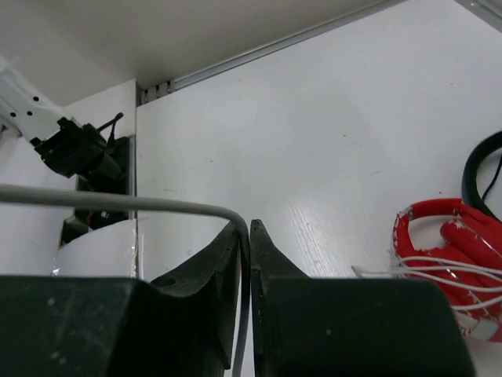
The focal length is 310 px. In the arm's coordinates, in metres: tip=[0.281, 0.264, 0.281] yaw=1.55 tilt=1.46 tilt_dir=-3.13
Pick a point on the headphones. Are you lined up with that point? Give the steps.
Headphones: pixel (464, 267)
Where the gripper would land, going straight down: (309, 324)
Error right in the image ~ 0.155 m
Error up in the image ~ 0.029 m
Image right, in the arm's axes = (cos(yaw), sin(yaw)) = (cos(1.55), sin(1.55)) = (0.021, 1.000)
Image up, in the arm's axes = (-sin(yaw), cos(yaw)) = (-1.000, 0.021)
Move = error right * image right + error up * image up = 0.155 * (0.021, 1.000) + 0.029 * (-1.000, 0.021) = (-0.026, 0.156) m
Target = tip + move = (0.281, 0.264) + (-0.026, 0.156) = (0.255, 0.420) m
Length of the move = sqrt((-0.026)**2 + 0.156**2) = 0.158 m
Lined up (within 0.02 m)? 0.158 >= 0.02, so no
